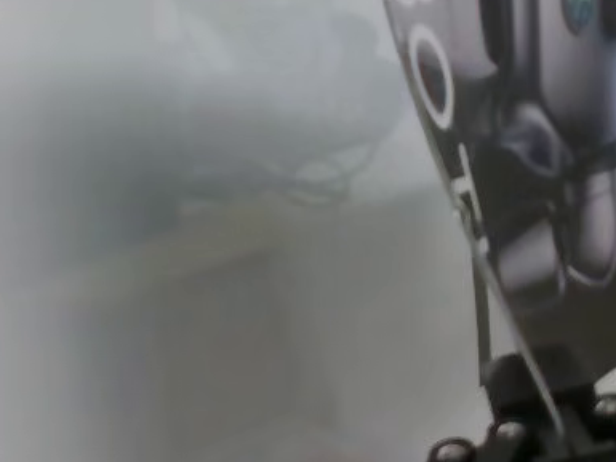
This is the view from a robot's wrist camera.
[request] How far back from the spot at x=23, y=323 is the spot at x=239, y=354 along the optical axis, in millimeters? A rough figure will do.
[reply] 69 millimetres.
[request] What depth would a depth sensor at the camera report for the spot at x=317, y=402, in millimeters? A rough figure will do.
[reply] 322 millimetres.
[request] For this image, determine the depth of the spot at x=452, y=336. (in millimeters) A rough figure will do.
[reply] 420 millimetres.
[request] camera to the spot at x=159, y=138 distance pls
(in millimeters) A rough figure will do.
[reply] 248 millimetres.
